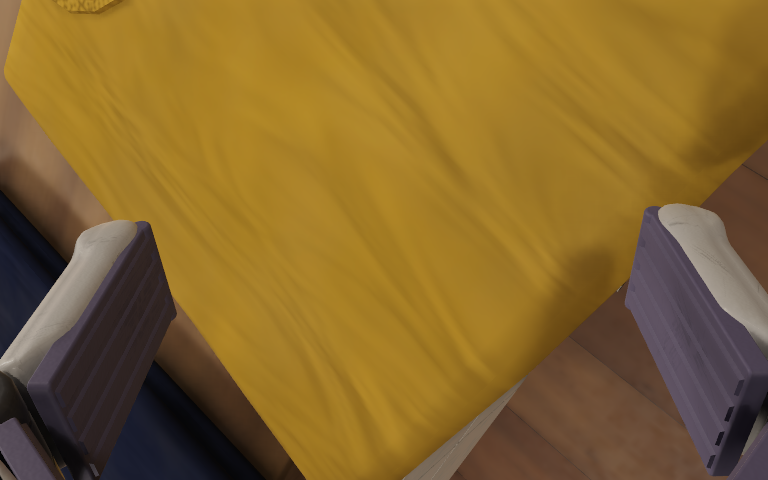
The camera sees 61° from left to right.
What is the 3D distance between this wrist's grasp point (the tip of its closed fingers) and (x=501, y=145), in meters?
0.054

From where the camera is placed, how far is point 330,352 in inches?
8.56

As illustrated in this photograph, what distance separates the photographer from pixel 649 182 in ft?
0.509

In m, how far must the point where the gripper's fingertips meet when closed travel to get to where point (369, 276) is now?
0.068

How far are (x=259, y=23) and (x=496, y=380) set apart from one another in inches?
5.23

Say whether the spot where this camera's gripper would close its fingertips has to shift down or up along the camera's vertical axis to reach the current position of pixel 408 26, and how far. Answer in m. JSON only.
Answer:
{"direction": "up", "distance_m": 0.063}

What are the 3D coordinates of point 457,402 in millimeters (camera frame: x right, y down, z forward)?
(22, 48, 195)

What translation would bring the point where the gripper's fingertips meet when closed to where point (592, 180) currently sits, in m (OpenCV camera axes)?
(0.049, -0.019, 0.025)

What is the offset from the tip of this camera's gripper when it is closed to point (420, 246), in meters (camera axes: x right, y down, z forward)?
(0.008, -0.002, 0.055)

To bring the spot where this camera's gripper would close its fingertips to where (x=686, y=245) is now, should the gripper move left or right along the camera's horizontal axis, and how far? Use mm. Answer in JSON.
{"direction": "right", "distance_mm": 50}

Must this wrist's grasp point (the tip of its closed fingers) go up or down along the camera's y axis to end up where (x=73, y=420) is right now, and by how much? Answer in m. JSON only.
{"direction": "down", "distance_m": 0.023}

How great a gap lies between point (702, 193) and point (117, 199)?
216mm

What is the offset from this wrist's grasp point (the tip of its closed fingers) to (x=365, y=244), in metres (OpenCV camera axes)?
(-0.008, -0.003, 0.066)

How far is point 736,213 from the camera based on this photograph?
36.74 inches

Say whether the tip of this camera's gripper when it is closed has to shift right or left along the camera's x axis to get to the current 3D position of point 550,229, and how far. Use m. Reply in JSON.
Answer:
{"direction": "right", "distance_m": 0.040}

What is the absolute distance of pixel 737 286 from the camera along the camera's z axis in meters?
0.105

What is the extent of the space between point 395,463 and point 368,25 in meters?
0.135

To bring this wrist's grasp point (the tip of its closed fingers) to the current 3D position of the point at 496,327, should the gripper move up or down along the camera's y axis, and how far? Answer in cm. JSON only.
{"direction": "down", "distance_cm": 2.0}

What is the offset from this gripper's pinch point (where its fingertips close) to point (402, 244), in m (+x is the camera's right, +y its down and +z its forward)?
(0.003, -0.003, 0.058)

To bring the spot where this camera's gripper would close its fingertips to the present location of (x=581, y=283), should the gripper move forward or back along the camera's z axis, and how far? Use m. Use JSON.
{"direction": "forward", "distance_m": 0.032}
